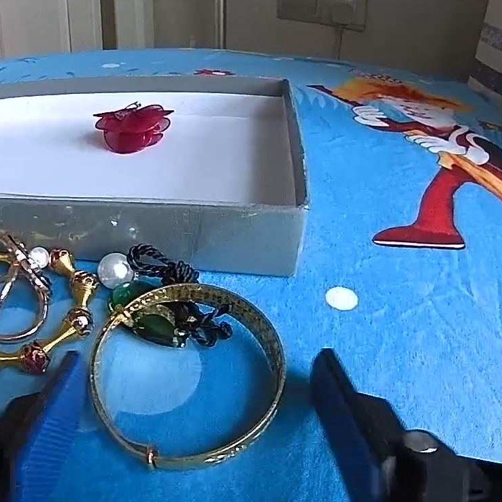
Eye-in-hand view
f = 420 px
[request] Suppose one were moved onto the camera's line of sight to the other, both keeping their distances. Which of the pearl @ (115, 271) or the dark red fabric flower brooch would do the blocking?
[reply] the pearl
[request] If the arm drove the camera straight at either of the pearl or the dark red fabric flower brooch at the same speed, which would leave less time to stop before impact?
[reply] the pearl
